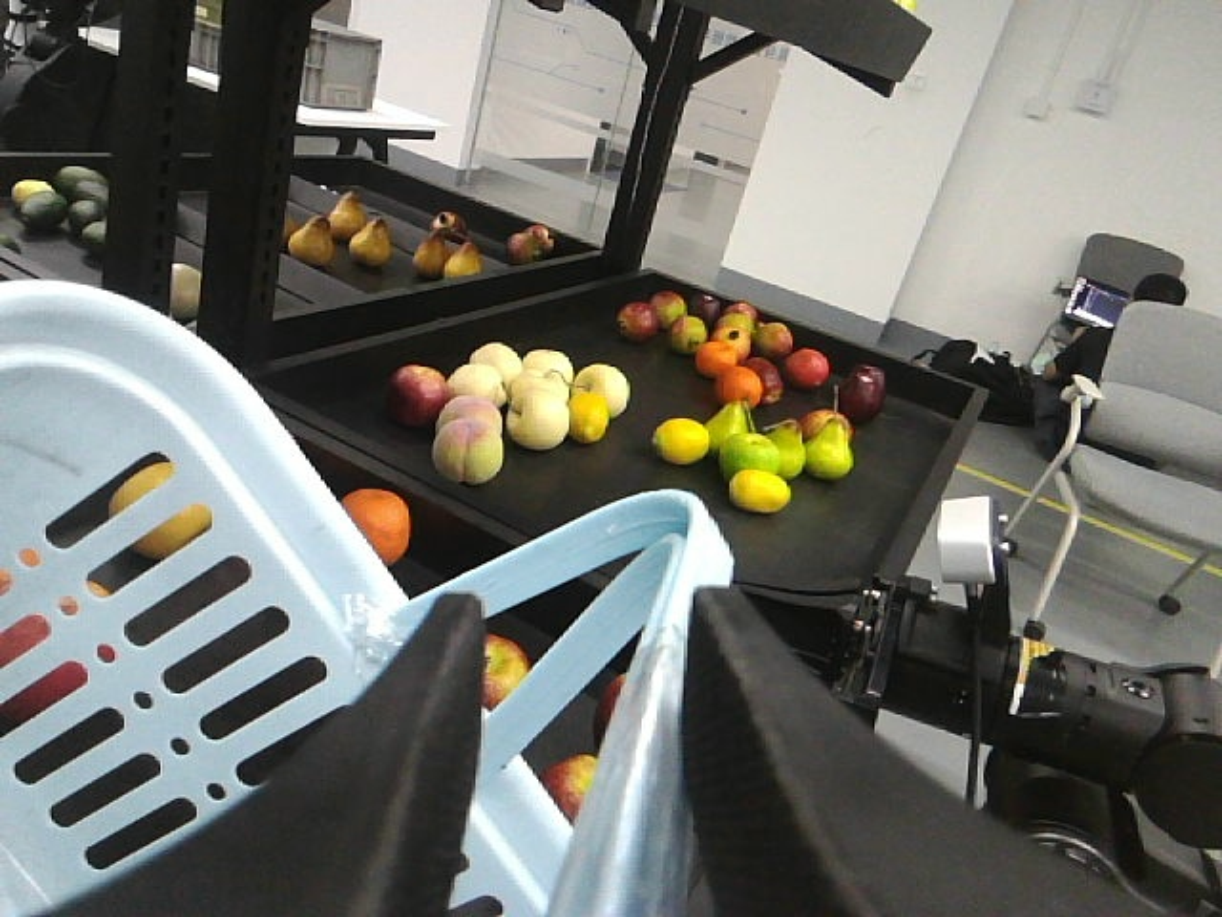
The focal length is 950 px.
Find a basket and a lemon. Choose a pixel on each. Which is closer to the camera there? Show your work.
Basket: pixel (218, 648), depth ≈ 31.2 cm
Lemon: pixel (680, 438), depth ≈ 129.7 cm
Depths: 31.2 < 129.7
Closer to the camera: basket
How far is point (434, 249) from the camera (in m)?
1.853
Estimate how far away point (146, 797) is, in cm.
30.6
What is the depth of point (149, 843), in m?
0.295
